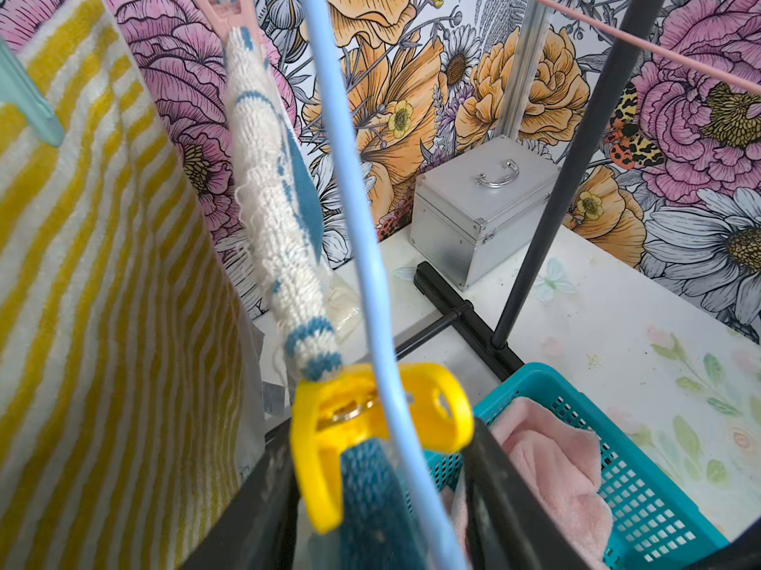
**Question:** With the camera's leftward direction counted as positive, is the sideways correction the gripper needs to line up with the mint green clip at [2, 82] positive or negative?
**Answer:** Positive

**Question:** If someone said the camera shows the mint green clip at [2, 82] on the gripper's left, would you agree or disagree?
**Answer:** Agree

